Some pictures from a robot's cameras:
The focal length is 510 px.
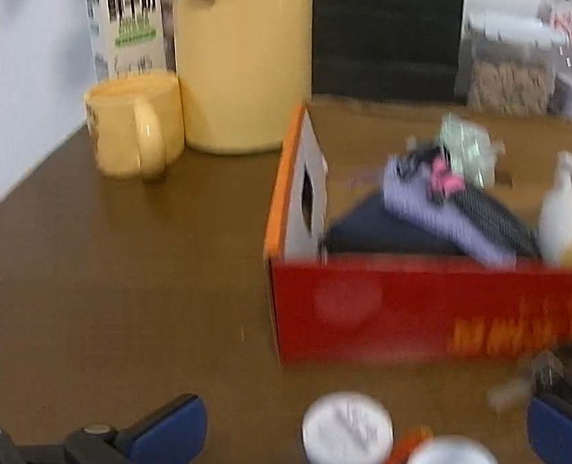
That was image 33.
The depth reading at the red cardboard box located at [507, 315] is 22.5 cm.
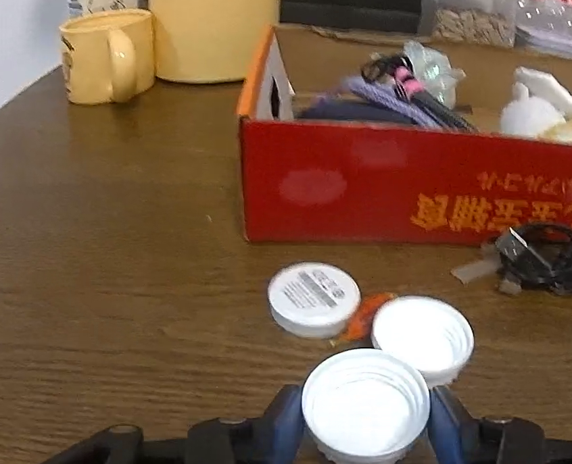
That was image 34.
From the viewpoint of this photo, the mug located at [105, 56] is 43.0 cm away.
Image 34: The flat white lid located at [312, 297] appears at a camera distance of 22.1 cm.
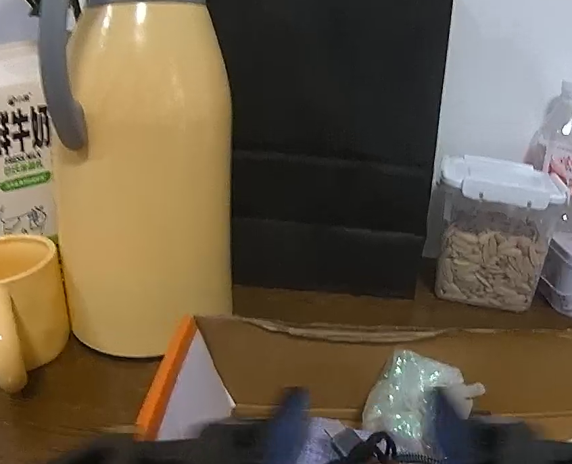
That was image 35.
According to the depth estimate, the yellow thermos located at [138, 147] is 31.4 cm from the camera.
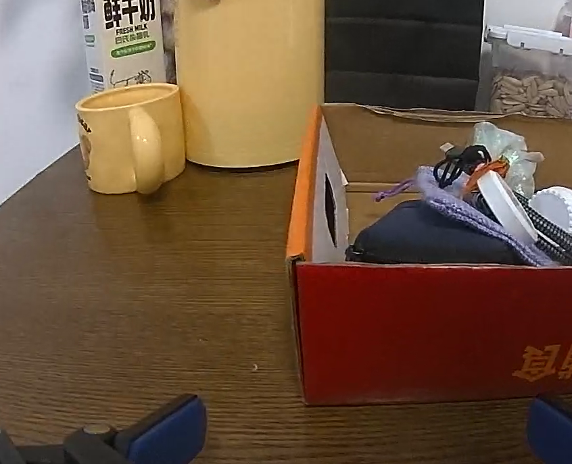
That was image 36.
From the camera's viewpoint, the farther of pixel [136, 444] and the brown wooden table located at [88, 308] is the brown wooden table located at [88, 308].
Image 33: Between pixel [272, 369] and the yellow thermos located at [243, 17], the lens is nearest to pixel [272, 369].
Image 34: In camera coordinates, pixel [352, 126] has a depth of 22.5 cm.
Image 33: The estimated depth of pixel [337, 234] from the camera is 26.1 cm.
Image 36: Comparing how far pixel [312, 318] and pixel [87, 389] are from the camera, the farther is pixel [87, 389].
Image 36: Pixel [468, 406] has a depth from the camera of 19.3 cm.
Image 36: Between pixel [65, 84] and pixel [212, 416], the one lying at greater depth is pixel [65, 84].
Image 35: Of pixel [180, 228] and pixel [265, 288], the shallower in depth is pixel [180, 228].
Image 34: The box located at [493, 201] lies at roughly 24.8 cm from the camera.
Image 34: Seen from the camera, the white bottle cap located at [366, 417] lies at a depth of 13.4 cm.
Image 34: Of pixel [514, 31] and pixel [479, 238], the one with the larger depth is pixel [514, 31].
